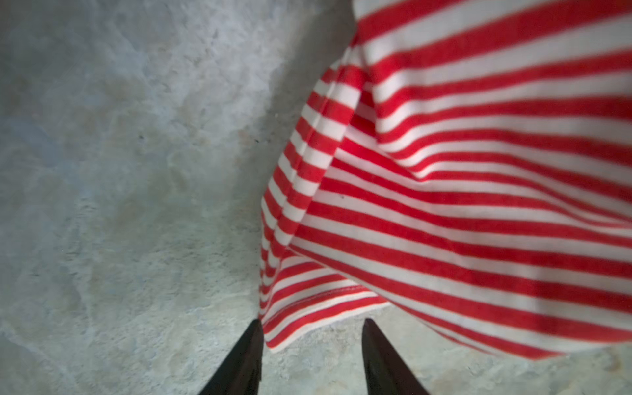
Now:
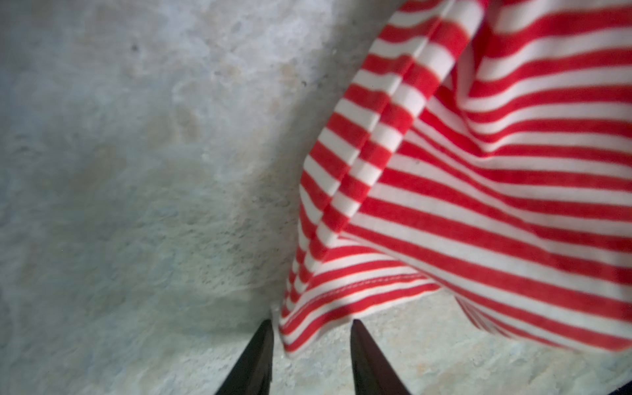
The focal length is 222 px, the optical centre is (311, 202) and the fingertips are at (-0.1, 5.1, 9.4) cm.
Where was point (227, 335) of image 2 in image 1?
[227, 331]
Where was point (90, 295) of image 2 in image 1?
[130, 299]
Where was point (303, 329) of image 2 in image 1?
[279, 329]
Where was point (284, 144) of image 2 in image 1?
[249, 186]
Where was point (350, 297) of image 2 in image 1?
[318, 304]
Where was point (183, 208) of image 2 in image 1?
[183, 237]
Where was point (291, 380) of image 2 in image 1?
[285, 373]
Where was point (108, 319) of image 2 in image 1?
[143, 316]
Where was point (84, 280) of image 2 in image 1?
[126, 288]
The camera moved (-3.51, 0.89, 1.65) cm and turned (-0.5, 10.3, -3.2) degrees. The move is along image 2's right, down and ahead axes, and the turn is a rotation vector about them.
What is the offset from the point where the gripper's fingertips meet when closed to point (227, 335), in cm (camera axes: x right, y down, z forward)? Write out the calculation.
Match in image 1: (227, 331)
Lens distortion: small
With the camera's turn undone = (227, 331) rotated by (0.5, -10.3, 3.2) degrees = (170, 334)
Disparity in x = 170 − 227 = -57 px
Pixels from centre = 170 − 311 = -141 px
Depth = (focal length × move right − pixels from centre × move ahead) ÷ disparity = (222 × (-3.51) − (-141) × 1.65) ÷ (-57) = (-779.22 − (-232.65)) ÷ (-57) = -546.57 ÷ (-57) = 9.6 cm
Right of the camera ≈ -3.6 cm
Down from the camera ≈ 5.4 cm
From the fingertips = (right, down, depth) − fingertips = (-3.6, 5.4, 9.6) − (-0.1, 5.1, 9.4) = (-3.5, 0.3, 0.2) cm
Between the fingers? maybe
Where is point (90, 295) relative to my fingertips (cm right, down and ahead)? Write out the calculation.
Match in image 1: (130, 299)
Lens distortion: small
With the camera's turn undone = (130, 299) rotated by (0.5, -10.3, 3.2) degrees = (46, 302)
Disparity in x = 46 − 90 = -44 px
Pixels from centre = 46 − 311 = -265 px
Depth = (focal length × move right − pixels from centre × move ahead) ÷ disparity = (222 × (-3.51) − (-265) × 1.65) ÷ (-44) = (-779.22 − (-437.25)) ÷ (-44) = -341.97 ÷ (-44) = 7.8 cm
Right of the camera ≈ -7.8 cm
Down from the camera ≈ 3.0 cm
From the fingertips = (right, down, depth) − fingertips = (-7.8, 3.0, 7.8) − (-0.1, 5.1, 9.4) = (-7.7, -2.1, -1.6) cm
Between the fingers? no
